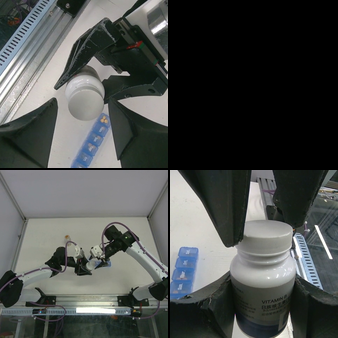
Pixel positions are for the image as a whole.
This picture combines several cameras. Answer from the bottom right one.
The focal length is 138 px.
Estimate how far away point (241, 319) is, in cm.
10.9
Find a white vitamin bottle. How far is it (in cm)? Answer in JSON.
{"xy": [262, 275], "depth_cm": 8.6}
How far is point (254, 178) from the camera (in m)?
0.634
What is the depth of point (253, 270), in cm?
8.7
